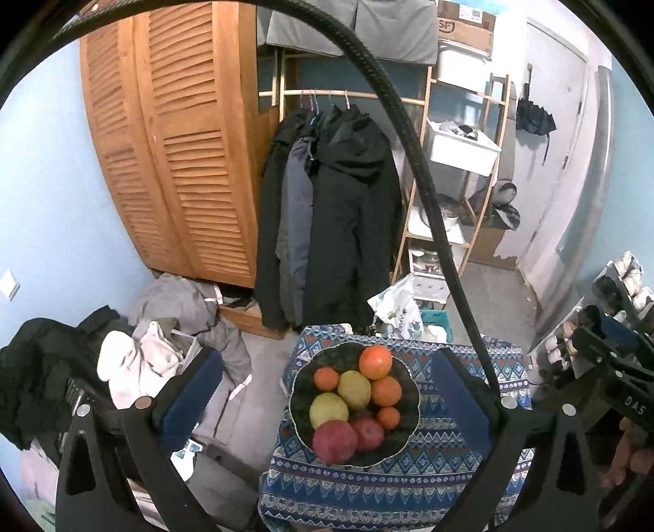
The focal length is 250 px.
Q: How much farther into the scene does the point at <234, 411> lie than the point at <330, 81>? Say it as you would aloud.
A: twenty-eight centimetres
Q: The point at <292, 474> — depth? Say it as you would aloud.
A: thirty-four centimetres
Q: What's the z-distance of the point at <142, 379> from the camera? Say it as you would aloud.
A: fifty-eight centimetres
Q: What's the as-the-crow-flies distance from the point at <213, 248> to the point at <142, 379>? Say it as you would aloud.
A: fifty-seven centimetres
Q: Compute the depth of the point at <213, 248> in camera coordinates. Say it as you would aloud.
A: ninety-two centimetres
